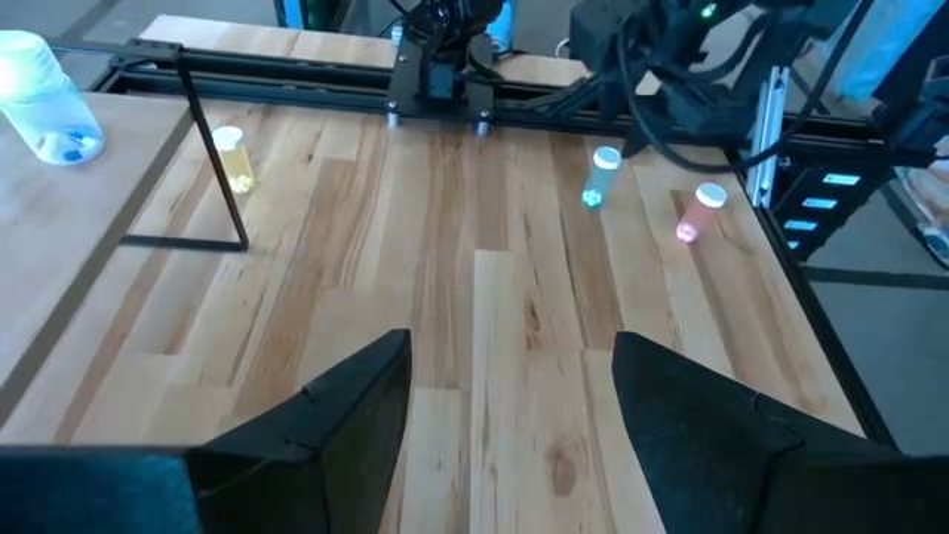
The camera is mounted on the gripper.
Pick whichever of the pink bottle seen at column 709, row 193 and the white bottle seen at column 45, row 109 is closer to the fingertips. white bottle
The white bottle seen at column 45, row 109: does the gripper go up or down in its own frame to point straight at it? up
